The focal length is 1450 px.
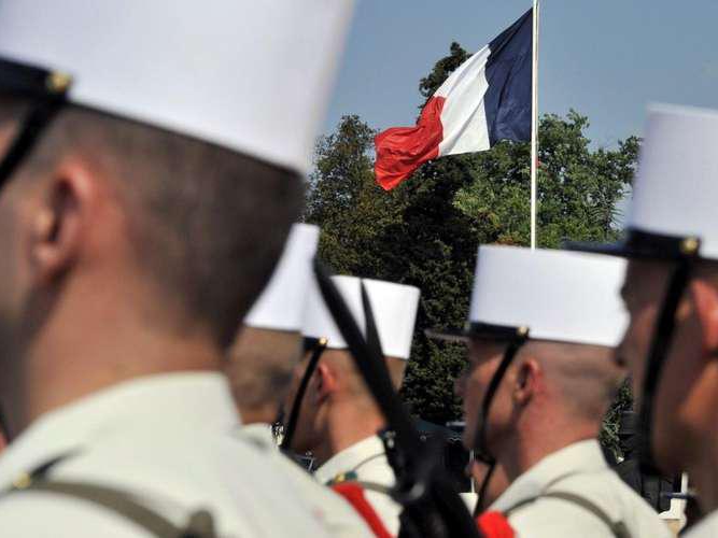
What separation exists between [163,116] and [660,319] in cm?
133

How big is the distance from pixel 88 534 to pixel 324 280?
4.95ft

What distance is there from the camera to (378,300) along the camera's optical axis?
25.5 feet

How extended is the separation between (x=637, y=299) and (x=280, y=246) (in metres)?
1.16

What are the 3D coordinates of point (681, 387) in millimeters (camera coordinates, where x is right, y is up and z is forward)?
(647, -239, 2880)

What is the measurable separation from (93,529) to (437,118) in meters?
22.5

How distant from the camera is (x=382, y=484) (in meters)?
6.17

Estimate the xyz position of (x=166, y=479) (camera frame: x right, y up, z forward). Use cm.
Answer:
(-24, -26, 179)

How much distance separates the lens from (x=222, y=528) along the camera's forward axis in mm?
1774

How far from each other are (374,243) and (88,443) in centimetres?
5125

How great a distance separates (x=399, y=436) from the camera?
3182 mm

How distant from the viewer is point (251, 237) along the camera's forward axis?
6.97 ft

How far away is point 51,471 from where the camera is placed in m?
1.81

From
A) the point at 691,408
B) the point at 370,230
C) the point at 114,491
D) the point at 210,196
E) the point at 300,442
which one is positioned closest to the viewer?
the point at 114,491

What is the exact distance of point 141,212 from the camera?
200cm

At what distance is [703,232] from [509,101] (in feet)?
68.9

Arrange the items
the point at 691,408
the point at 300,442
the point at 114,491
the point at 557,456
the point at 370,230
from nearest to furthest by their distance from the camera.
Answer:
the point at 114,491 → the point at 691,408 → the point at 557,456 → the point at 300,442 → the point at 370,230

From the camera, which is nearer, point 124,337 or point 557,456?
point 124,337

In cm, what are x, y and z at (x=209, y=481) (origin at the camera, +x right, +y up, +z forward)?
(-19, -27, 182)

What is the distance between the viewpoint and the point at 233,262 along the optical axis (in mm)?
2100

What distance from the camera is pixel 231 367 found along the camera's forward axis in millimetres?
5749

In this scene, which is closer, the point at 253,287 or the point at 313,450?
the point at 253,287
